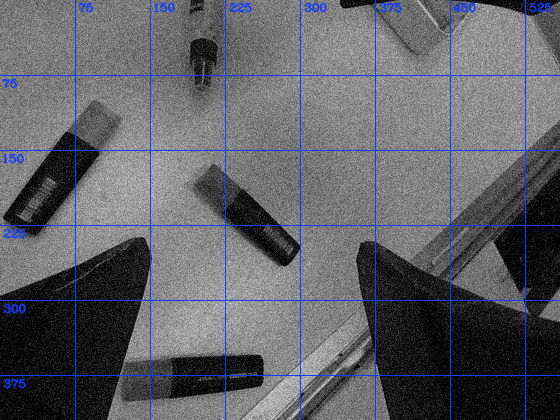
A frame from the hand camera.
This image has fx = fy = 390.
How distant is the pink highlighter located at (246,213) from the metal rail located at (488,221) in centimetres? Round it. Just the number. 31
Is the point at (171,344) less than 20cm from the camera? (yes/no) no
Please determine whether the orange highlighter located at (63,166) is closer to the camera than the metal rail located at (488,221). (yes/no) yes
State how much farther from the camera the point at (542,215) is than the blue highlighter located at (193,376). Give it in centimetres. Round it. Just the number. 21
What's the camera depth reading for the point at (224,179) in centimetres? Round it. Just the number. 31
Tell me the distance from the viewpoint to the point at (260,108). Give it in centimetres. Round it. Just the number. 35
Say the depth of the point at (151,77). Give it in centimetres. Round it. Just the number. 31
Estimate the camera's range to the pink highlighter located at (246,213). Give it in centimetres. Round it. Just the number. 31
